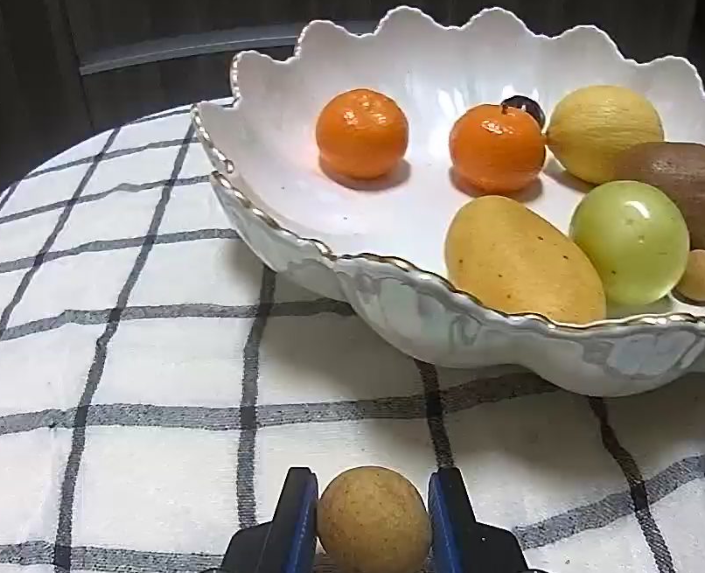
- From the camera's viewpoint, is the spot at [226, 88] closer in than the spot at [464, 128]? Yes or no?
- No.
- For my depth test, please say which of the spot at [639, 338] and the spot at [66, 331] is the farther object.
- The spot at [66, 331].
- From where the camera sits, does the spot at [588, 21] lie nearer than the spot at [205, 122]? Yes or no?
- No.
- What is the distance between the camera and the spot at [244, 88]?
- 9.3in.
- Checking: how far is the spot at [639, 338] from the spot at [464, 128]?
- 6.3in.
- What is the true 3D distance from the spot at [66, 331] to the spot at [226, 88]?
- 27.3in.
